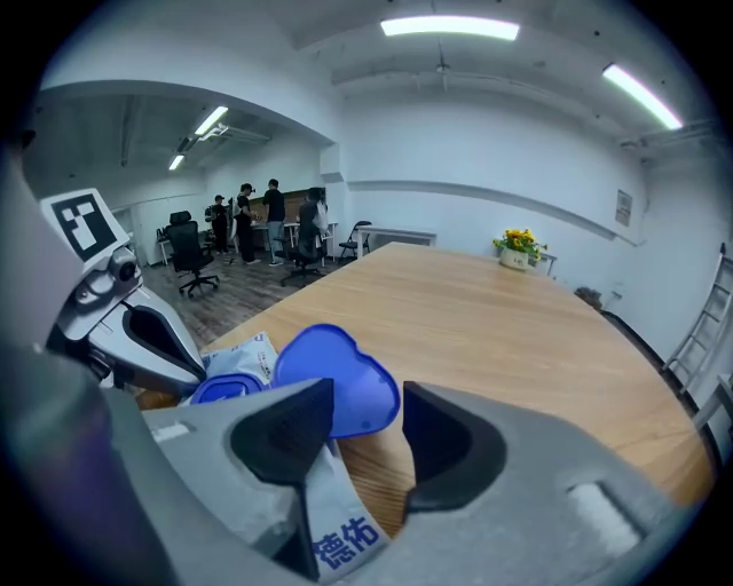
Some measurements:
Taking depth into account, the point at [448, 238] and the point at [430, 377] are 2.88 m apart.
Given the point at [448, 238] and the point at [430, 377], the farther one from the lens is the point at [448, 238].
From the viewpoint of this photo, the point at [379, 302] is 0.29 m away.
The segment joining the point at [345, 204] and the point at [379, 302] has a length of 3.02 m.
